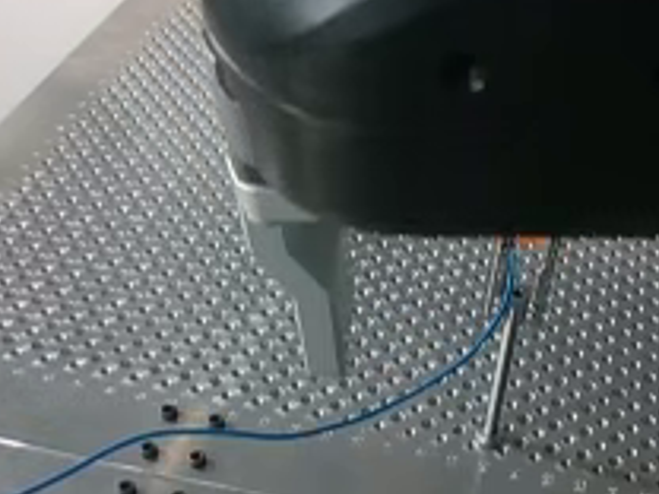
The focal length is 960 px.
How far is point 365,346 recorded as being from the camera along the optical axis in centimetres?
65.5

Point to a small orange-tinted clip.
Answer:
(527,245)

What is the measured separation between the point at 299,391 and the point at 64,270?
202 millimetres

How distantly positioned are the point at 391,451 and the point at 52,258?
0.971 ft

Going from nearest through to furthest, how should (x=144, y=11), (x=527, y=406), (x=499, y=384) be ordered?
(x=499, y=384)
(x=527, y=406)
(x=144, y=11)

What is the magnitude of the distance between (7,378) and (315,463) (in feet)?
0.67

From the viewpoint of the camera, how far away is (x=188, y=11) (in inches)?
40.49

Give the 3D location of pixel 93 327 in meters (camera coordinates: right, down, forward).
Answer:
(-0.157, 0.055, 0.667)

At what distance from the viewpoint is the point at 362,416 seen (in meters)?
0.60

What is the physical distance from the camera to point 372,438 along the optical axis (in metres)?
0.59

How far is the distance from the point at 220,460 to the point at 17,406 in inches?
5.18

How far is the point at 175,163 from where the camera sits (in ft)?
2.69

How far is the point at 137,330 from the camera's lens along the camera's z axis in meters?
0.67

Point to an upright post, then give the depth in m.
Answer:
[502, 372], 0.554 m

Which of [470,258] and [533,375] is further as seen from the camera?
[470,258]

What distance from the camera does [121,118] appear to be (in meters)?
0.87

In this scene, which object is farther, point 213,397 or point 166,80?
point 166,80

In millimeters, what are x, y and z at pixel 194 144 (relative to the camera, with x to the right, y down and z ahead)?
(-112, -86, 842)

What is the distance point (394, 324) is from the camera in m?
0.67
